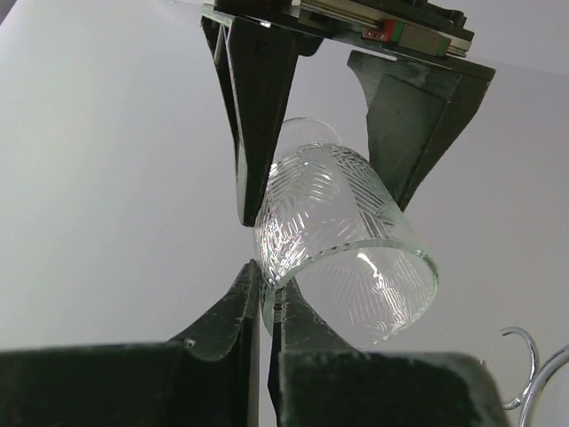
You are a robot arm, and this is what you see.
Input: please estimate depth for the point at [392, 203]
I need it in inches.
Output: The camera is 5.4 in from the point at [392, 203].
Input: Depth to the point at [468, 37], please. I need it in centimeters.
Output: 14.3 cm or so.
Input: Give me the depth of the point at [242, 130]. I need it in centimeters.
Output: 12.7 cm or so.
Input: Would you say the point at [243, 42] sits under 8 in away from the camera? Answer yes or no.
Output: Yes.
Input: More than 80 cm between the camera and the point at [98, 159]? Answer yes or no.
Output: No.
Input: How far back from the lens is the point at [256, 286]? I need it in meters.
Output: Estimated at 0.117 m.
